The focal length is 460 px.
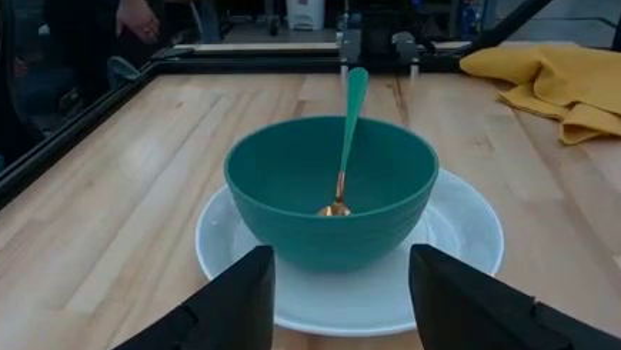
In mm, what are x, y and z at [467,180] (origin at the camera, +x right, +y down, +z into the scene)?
(153, 6, 453)

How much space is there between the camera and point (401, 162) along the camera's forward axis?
14.41 inches

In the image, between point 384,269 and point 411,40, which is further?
point 411,40

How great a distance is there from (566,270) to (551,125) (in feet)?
0.930

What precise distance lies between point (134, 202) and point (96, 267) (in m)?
0.094

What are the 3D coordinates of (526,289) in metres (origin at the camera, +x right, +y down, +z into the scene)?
(0.150, 0.080, 0.319)

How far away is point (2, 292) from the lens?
0.325 metres

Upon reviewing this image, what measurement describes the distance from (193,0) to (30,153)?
198.8 centimetres

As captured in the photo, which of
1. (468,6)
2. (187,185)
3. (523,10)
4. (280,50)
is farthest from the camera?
(468,6)

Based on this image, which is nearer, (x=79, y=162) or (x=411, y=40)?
(x=79, y=162)

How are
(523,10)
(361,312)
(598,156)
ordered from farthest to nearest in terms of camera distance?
(523,10)
(598,156)
(361,312)

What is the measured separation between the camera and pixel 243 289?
0.258ft

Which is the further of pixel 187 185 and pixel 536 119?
pixel 536 119

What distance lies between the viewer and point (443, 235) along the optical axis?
14.31 inches

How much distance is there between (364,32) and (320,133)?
0.389 metres

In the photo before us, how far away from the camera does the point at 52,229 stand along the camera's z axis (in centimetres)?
39.3

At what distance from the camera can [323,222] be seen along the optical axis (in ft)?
0.854

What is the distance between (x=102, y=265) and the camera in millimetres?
350

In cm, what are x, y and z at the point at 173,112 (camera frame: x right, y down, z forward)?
(-18.6, -8.5, 63.0)

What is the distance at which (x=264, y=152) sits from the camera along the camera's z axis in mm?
365

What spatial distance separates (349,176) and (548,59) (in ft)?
1.398

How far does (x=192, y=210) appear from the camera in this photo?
0.415 m

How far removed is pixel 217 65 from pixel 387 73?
0.920ft
